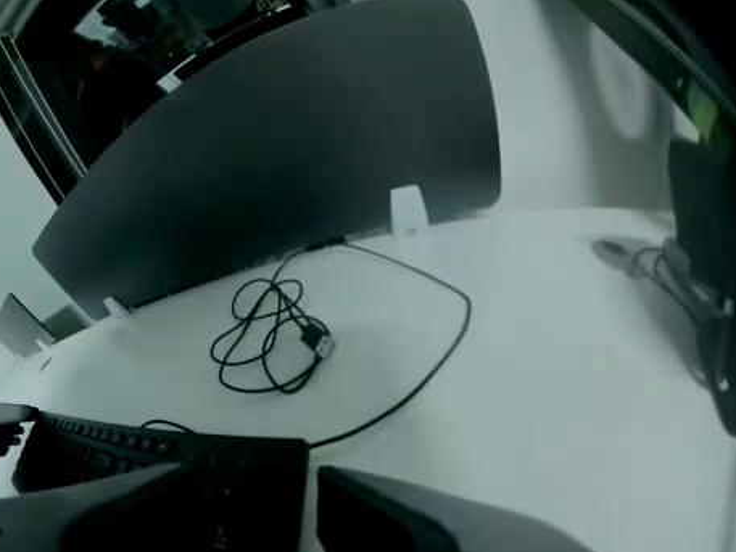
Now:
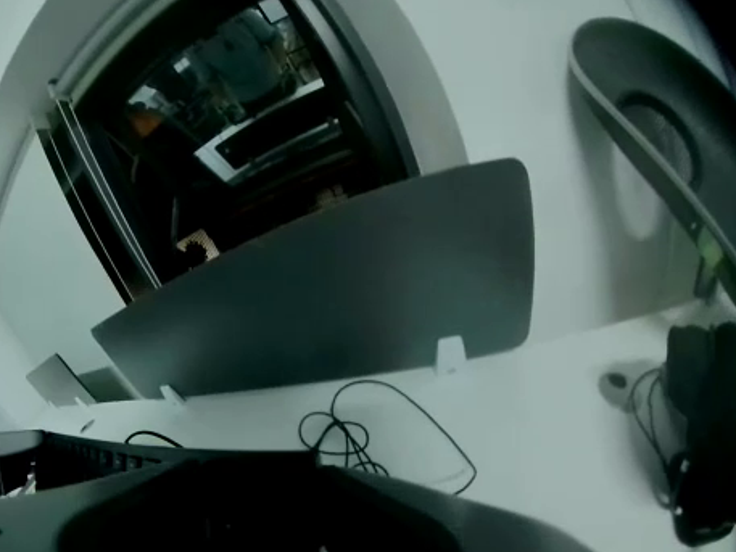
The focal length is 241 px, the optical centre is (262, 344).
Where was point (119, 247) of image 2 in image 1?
[68, 171]
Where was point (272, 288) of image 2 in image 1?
[199, 150]
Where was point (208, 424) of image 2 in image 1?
[153, 329]
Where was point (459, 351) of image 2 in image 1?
[418, 207]
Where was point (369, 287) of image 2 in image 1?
[303, 131]
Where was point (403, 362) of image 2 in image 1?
[357, 230]
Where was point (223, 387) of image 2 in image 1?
[168, 290]
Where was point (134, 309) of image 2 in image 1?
[69, 212]
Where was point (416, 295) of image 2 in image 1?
[358, 137]
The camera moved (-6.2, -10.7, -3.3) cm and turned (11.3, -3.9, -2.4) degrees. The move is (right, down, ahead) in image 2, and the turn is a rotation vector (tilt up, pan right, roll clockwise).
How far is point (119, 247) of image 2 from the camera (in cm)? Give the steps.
Same point in image 1: (68, 171)
Lens distortion: too large to triangulate
Estimated depth ~ 65.1 cm
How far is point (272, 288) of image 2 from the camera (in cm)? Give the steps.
Same point in image 1: (199, 150)
Lens distortion: too large to triangulate
Estimated depth ~ 31.6 cm
